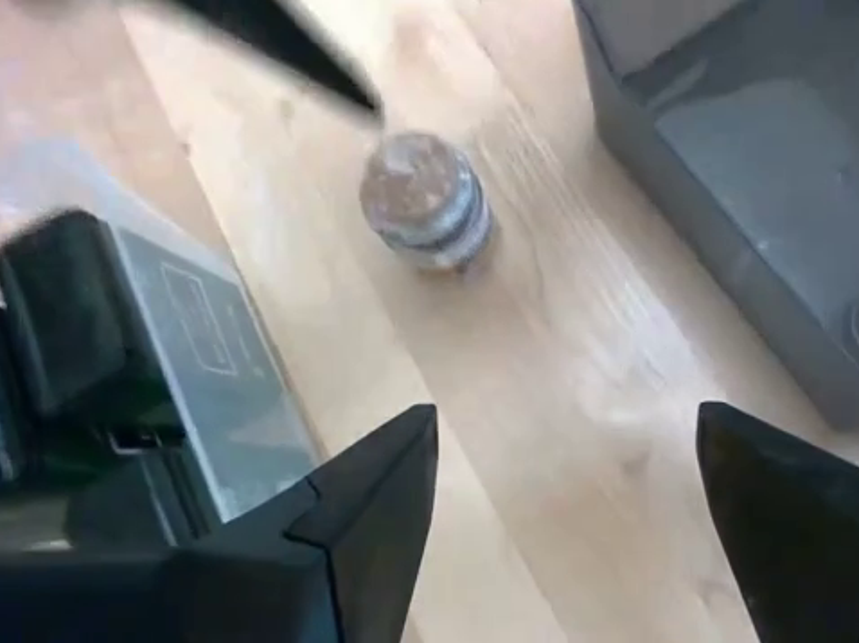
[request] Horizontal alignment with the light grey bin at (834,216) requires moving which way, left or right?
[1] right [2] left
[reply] [1] right
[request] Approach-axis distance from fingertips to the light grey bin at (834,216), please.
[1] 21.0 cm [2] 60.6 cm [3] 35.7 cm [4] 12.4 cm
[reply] [4] 12.4 cm
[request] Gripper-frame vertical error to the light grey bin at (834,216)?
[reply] 1.7 cm up.
